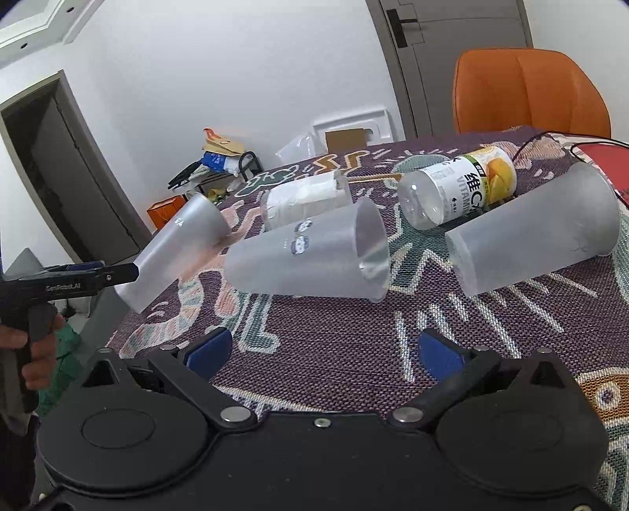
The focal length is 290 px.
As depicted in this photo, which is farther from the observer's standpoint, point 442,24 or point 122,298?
point 442,24

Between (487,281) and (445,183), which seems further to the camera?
(445,183)

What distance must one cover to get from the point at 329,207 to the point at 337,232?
0.105 m

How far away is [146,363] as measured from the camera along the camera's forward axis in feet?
0.265

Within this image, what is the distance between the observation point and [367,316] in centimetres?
24.2

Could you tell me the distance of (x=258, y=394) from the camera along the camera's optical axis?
0.707 ft

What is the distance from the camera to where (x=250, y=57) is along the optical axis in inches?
56.56

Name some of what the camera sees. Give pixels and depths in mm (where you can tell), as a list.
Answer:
- vitamin drink bottle (460, 189): 259 mm
- cable (587, 136)

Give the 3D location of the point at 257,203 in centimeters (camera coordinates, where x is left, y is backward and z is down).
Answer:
(11.4, -49.9, -9.9)

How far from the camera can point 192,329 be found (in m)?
0.297

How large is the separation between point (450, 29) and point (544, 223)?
1575mm

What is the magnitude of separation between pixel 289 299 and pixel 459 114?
23.29 inches

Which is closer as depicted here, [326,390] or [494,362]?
[494,362]

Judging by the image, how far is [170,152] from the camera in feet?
6.510

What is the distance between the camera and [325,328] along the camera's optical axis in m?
0.248

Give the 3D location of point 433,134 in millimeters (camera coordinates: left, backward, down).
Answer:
(-647, -1526, -735)

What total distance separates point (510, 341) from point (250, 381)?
20.7cm

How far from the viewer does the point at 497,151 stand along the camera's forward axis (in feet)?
0.860
